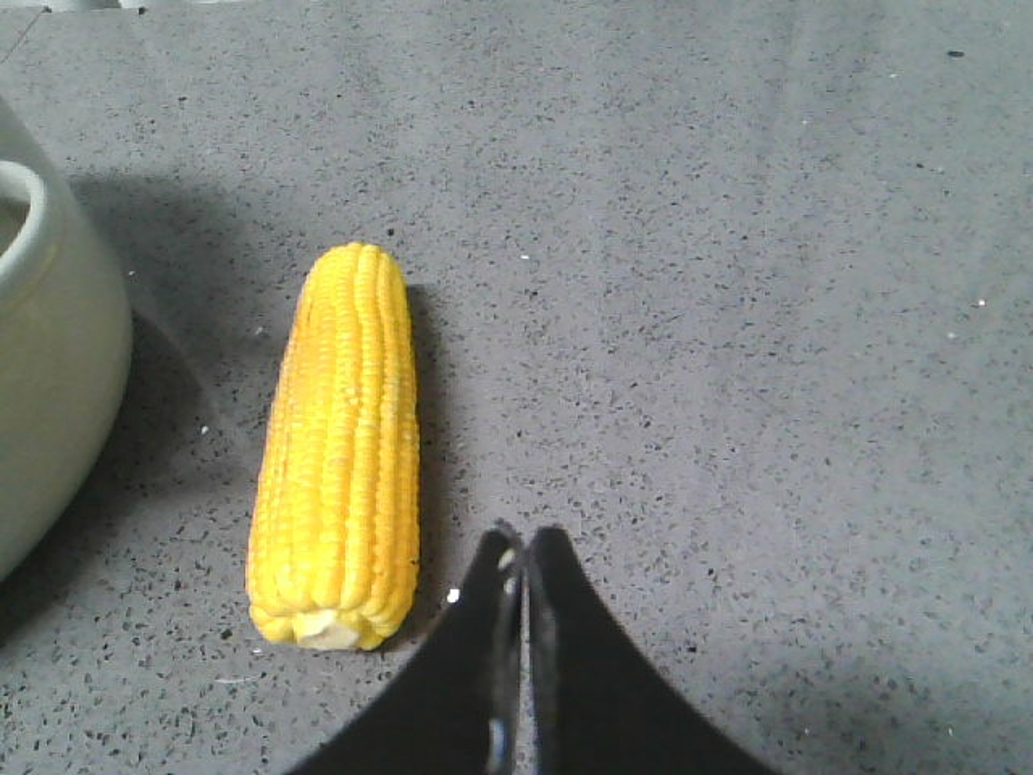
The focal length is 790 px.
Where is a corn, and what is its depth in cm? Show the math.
Position in the image: (341, 444)
Opposite edges: (267, 442), (419, 449)
Size in pixels = √((419 − 267)² + (449 − 442)²) = 152 px
Physical size ≈ 4.9 cm
Depth = focal length × physical size / size in pixels = 790 × 4.9 / 152 = 25.5 cm
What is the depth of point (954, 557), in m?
0.261
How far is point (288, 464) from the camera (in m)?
0.247
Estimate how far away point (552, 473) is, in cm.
29.1
